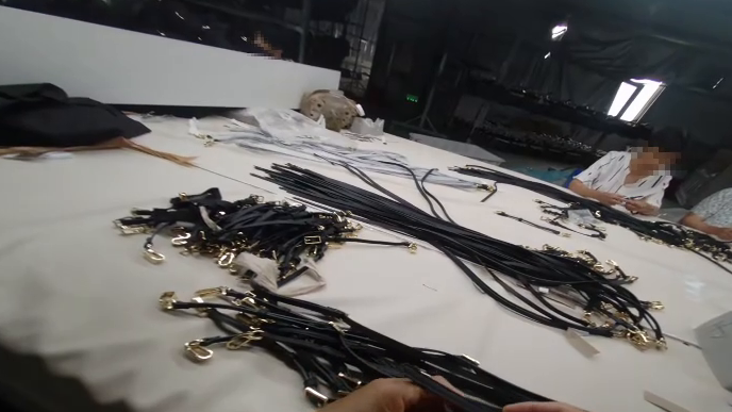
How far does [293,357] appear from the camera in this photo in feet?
1.27

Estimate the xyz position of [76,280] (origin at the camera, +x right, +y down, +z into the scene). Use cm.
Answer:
(-39.4, 14.1, 50.4)

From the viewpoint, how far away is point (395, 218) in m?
0.85

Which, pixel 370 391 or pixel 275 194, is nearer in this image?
pixel 370 391

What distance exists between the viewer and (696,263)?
3.223 feet

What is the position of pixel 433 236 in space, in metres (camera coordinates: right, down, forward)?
(0.163, 0.098, 0.774)

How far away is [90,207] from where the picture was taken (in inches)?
26.91

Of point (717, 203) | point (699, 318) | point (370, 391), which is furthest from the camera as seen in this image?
point (717, 203)

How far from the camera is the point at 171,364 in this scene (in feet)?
1.22

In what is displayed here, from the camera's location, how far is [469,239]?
0.76 m

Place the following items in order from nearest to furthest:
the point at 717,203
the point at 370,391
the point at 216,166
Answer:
the point at 370,391
the point at 216,166
the point at 717,203

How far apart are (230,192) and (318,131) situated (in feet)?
3.05

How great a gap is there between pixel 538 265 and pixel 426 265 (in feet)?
0.85

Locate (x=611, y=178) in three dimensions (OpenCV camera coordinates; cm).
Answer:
(134.9, -21.4, 168.1)

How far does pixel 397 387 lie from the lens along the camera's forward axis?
0.740 feet

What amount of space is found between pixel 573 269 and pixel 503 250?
16.6 cm

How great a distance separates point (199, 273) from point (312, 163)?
74.0cm

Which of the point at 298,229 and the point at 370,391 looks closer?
the point at 370,391

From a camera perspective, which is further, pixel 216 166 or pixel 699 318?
pixel 216 166

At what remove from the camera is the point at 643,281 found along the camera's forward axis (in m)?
0.76

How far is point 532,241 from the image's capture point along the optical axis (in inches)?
34.88

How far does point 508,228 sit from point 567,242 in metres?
0.20

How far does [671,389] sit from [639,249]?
0.78 metres
